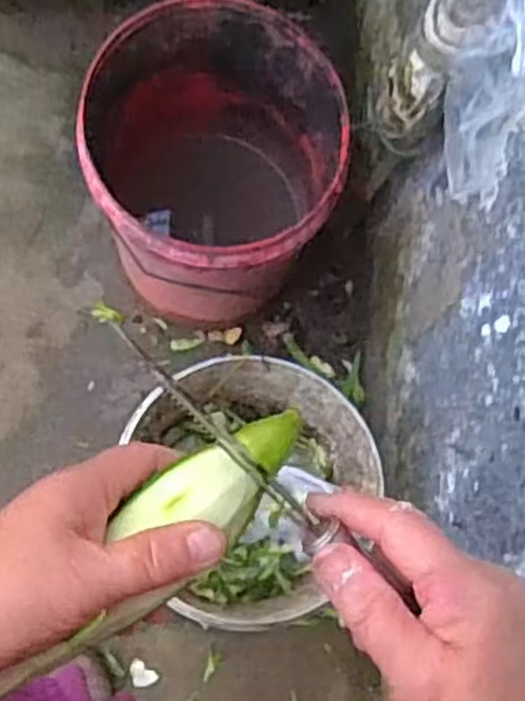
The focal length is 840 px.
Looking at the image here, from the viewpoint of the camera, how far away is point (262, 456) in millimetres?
348

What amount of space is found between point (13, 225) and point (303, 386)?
58.1 cm

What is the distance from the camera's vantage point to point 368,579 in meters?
0.317

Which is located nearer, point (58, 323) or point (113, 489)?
point (113, 489)

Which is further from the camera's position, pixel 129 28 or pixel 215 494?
pixel 129 28

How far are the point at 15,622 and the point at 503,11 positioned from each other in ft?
2.302

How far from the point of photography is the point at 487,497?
86.8 centimetres

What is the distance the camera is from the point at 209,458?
0.336m

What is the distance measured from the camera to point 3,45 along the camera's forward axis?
4.490 feet

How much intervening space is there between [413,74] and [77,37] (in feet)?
2.265

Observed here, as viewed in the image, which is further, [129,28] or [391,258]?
[391,258]

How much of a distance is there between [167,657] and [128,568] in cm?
96.5

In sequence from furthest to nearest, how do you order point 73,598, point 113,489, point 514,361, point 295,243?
1. point 295,243
2. point 514,361
3. point 113,489
4. point 73,598

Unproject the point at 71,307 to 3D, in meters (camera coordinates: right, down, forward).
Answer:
(-0.290, -0.062, 1.281)

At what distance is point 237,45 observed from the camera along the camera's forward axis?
1.114 metres

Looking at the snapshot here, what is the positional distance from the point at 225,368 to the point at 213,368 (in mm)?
15

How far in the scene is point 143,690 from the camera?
3.835ft

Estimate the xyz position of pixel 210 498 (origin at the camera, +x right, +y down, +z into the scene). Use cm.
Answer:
(-2.1, 6.0, 33.4)

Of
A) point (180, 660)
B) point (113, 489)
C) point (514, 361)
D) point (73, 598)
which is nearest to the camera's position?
point (73, 598)

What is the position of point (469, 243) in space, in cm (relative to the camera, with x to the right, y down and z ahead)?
(22.2, -11.1, 94.5)

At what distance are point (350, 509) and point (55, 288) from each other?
1.033 metres

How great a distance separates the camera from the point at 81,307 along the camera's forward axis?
50.52 inches

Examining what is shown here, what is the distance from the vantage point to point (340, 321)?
1324 millimetres
